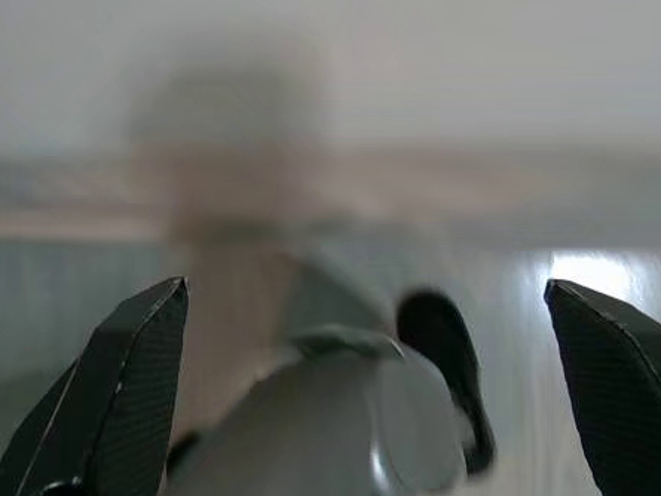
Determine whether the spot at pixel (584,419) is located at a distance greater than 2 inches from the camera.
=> yes
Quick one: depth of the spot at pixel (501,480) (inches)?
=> 24.3 inches
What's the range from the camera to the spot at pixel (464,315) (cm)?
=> 61.7 centimeters
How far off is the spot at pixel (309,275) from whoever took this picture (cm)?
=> 63.3 centimeters
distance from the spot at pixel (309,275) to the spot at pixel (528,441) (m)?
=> 0.274 meters
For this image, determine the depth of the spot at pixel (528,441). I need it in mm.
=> 611 millimeters
